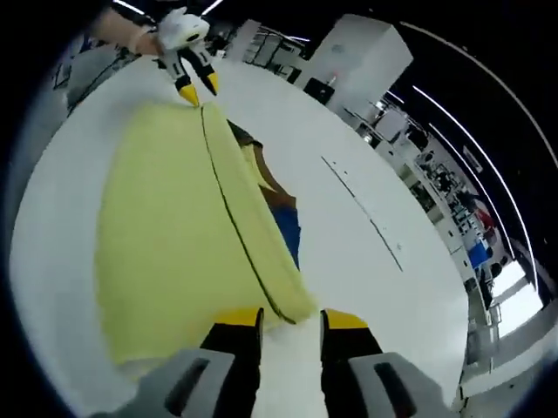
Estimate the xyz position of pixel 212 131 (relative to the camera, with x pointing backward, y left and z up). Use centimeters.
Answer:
(-23.5, 11.5, 13.7)

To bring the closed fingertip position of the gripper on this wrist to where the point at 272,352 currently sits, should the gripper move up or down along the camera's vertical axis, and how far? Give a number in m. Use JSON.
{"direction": "down", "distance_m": 0.043}

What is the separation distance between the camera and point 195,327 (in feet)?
0.319

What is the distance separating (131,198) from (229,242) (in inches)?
4.22

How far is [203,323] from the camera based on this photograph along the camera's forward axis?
0.102 metres

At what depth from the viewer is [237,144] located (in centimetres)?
24.1

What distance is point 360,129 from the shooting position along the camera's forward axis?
261.0 cm

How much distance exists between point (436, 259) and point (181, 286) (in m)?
0.638

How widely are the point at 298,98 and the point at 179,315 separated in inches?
38.07

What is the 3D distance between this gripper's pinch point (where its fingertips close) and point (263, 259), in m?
0.048

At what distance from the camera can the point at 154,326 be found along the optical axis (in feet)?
0.273

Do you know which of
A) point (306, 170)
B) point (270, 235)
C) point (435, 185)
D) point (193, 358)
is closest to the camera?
point (193, 358)

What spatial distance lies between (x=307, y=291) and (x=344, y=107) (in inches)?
113.56

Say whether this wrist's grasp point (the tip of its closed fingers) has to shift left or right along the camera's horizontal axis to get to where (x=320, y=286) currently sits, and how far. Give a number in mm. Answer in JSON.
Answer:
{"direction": "right", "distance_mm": 20}

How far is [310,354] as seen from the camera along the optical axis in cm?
12.6

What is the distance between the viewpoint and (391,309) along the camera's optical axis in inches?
8.14

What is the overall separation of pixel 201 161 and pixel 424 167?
546.6 centimetres

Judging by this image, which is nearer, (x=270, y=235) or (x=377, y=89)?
(x=270, y=235)

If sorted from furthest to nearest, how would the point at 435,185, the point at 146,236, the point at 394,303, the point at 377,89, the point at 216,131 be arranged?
1. the point at 435,185
2. the point at 377,89
3. the point at 216,131
4. the point at 394,303
5. the point at 146,236

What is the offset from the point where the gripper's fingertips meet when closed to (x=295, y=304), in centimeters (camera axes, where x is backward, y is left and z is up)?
(-1.0, 0.6, -1.0)

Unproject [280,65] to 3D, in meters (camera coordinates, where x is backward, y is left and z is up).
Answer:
(-3.913, 0.250, 4.604)

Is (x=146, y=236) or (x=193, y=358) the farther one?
(x=146, y=236)

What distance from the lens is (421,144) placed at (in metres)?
2.899

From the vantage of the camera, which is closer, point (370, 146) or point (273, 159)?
point (273, 159)

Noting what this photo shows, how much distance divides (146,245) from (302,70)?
10.986 ft

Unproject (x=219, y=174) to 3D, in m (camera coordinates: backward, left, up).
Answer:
(-0.192, 0.078, 0.055)

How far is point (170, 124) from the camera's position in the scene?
20.6 cm
